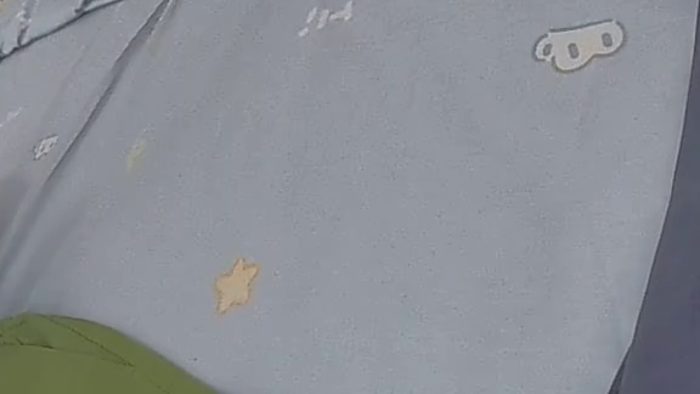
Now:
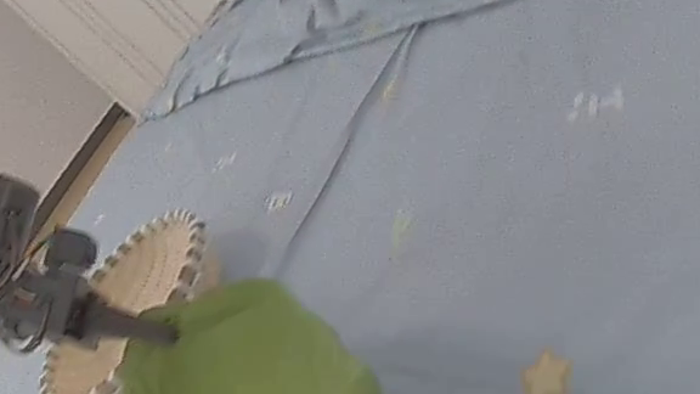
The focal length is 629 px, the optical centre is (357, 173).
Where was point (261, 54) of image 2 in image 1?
[57, 8]
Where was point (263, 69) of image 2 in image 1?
[58, 24]
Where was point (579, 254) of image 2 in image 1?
[285, 161]
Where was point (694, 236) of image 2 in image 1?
[393, 131]
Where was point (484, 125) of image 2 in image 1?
[228, 51]
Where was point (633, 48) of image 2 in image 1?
out of view
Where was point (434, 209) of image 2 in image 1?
[170, 134]
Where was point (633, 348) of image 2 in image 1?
[319, 247]
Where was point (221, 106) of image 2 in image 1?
[20, 64]
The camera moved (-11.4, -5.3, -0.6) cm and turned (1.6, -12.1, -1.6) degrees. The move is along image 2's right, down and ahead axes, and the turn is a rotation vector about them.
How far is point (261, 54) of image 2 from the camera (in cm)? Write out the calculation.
Same point in image 1: (57, 8)
Lens distortion: too large to triangulate
Depth by eye ≈ 108.1 cm
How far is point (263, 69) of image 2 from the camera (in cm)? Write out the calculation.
Same point in image 1: (58, 24)
Lens distortion: too large to triangulate
Depth by eye ≈ 108.0 cm
